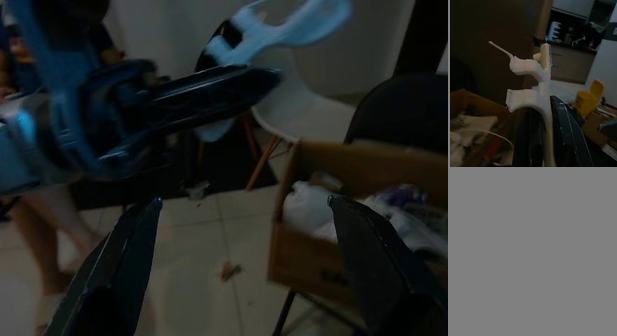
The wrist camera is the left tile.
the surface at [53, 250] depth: 930 millimetres
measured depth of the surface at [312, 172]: 674 millimetres
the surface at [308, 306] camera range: 858 millimetres
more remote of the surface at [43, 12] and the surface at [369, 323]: The surface at [43, 12]
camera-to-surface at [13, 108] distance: 140 millimetres
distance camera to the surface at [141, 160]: 153 millimetres
